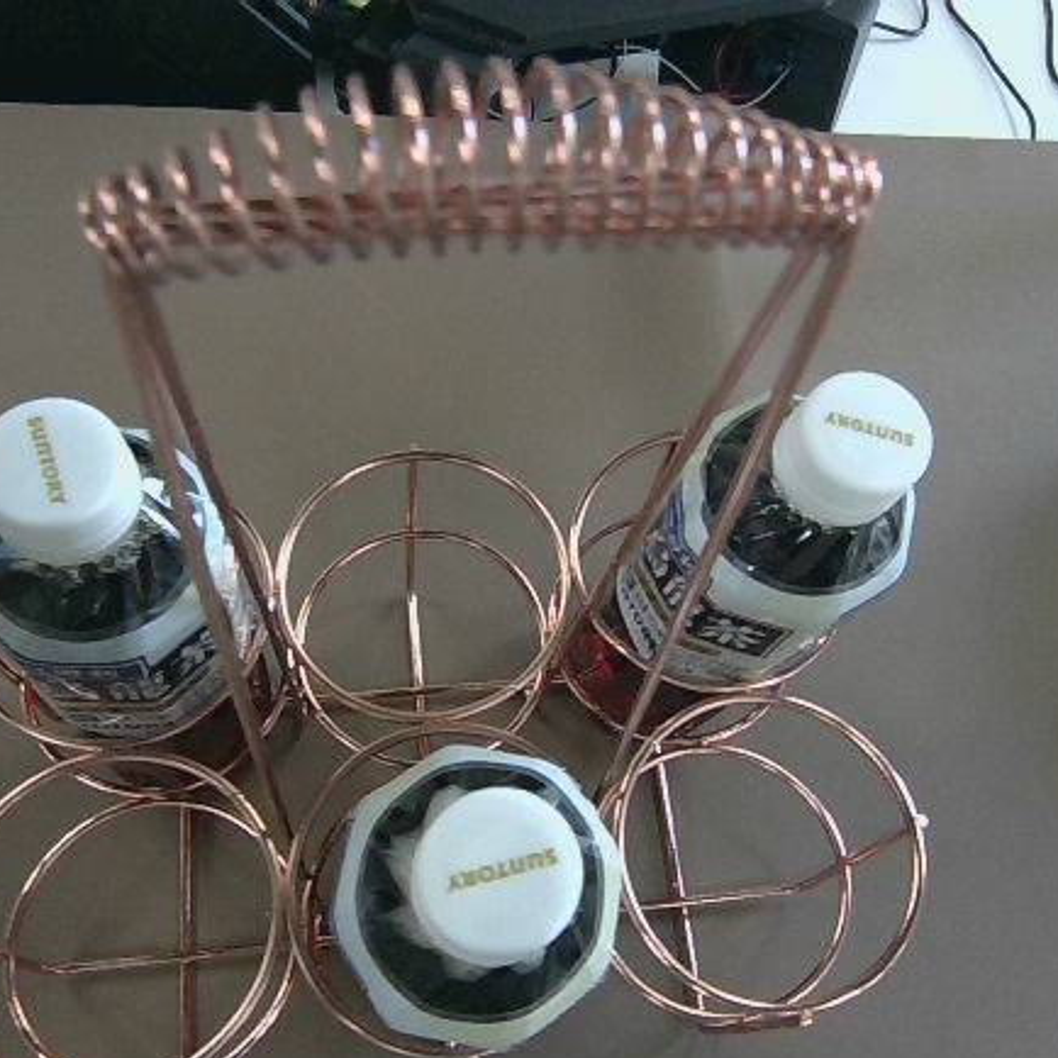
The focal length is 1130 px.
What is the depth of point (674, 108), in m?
0.127
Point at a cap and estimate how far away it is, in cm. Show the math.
Location: (54, 469)
Opposite edges: (8, 410), (106, 547)
Apparent span = sqrt((106 - 8)^2 + (547 - 410)^2) = 168 px
Real span: about 3.3 cm
Depth = focal length * real span / apparent span = 1130 * 3.3 / 168 = 22.2 cm
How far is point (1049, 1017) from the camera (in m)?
0.408
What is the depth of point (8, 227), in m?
0.510
